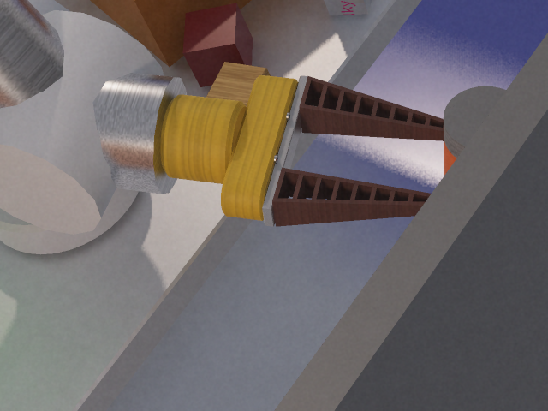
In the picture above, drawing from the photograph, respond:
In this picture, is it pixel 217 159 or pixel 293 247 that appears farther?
pixel 293 247

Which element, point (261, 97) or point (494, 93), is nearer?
point (494, 93)

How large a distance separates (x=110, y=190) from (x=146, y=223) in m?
0.148

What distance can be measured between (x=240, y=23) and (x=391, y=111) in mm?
230

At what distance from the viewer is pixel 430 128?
0.959 metres

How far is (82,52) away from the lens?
3.171ft

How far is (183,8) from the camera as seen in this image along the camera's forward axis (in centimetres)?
117.6

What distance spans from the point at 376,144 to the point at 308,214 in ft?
3.428

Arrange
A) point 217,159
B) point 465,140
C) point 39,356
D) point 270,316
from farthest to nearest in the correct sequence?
point 270,316 > point 39,356 > point 217,159 > point 465,140

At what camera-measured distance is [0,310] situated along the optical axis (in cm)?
111.1

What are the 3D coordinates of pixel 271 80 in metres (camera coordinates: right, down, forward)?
(-0.001, -0.077, 0.983)

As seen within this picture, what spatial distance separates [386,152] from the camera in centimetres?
195.9

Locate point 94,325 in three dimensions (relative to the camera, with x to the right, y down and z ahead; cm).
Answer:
(-12.2, 8.2, 107.9)

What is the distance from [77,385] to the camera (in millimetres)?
1054

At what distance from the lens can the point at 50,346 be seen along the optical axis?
108.0cm

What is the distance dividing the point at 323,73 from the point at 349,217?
238 millimetres

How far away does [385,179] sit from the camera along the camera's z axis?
1.936 meters
